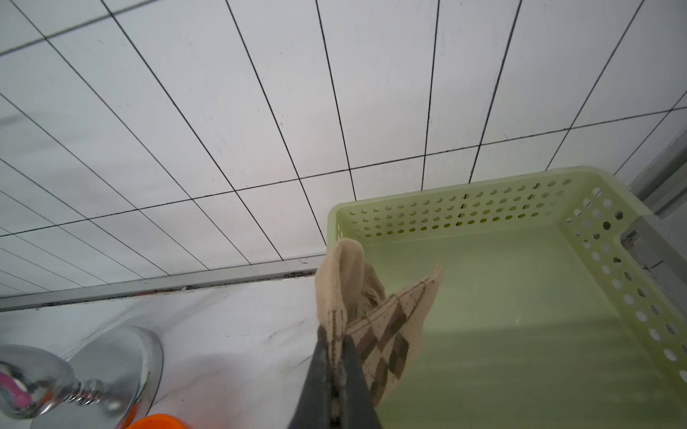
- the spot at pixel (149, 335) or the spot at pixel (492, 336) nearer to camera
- Going with the spot at pixel (492, 336).
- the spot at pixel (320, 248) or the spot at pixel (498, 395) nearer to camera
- Going with the spot at pixel (498, 395).
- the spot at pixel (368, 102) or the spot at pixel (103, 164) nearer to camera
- Going with the spot at pixel (368, 102).
